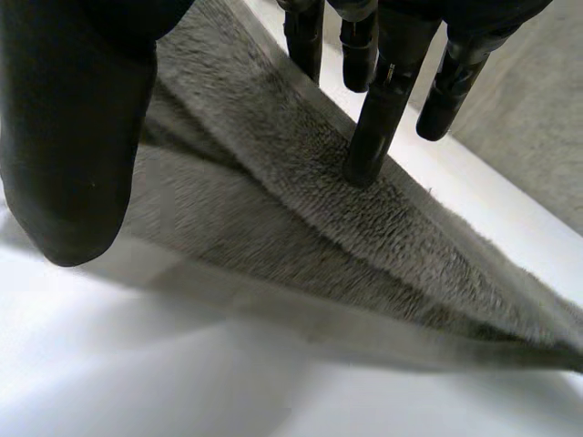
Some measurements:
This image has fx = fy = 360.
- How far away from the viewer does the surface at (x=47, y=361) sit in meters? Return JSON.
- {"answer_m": 0.120}
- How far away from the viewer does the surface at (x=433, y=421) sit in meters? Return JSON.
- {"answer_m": 0.171}
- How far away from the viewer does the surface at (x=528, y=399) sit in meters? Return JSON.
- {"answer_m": 0.210}
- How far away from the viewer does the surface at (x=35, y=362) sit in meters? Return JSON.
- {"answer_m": 0.119}
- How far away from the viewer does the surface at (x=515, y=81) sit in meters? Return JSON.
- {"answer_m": 0.525}
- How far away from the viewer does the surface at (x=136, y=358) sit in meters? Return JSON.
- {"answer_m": 0.132}
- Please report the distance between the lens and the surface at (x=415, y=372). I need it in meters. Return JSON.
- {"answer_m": 0.188}
